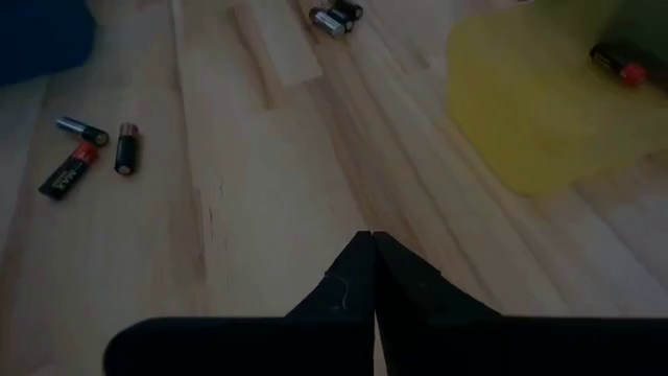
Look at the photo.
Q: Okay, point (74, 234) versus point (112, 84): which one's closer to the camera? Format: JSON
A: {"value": "point (74, 234)"}
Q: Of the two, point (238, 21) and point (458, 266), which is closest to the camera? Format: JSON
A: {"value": "point (458, 266)"}
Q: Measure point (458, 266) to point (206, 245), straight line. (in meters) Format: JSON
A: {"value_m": 0.166}
